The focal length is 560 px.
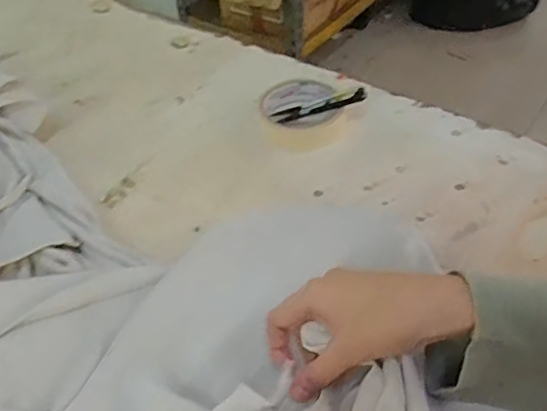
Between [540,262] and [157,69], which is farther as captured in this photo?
[157,69]

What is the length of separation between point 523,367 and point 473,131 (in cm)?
28.2

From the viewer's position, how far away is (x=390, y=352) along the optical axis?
1.117 feet

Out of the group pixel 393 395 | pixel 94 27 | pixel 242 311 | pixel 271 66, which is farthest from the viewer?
pixel 94 27

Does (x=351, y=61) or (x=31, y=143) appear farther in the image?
(x=351, y=61)

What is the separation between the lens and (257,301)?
448 mm

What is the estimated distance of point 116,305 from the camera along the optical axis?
17.25 inches

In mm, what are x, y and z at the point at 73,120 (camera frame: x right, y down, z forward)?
(-217, -91, 614)

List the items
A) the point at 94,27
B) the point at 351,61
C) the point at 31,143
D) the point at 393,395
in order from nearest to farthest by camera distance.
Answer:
the point at 393,395, the point at 31,143, the point at 94,27, the point at 351,61

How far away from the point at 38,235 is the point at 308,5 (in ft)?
4.450

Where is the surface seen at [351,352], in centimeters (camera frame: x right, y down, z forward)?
(4.8, 9.1, 34.4)

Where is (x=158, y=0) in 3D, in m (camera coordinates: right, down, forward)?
(-0.431, -0.766, 2.138)

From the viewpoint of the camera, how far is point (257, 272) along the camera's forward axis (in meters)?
0.469

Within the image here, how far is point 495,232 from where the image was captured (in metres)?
0.472

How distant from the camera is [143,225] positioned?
501 millimetres

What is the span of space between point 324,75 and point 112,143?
245mm

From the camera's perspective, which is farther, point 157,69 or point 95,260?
point 157,69

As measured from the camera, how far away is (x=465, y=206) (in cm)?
49.3

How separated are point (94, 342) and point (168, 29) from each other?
1.526 feet

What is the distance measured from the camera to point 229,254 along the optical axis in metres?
0.482

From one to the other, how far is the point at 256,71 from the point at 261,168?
15.9cm

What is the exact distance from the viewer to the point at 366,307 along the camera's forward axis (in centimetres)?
33.9

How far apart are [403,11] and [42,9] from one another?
5.910ft
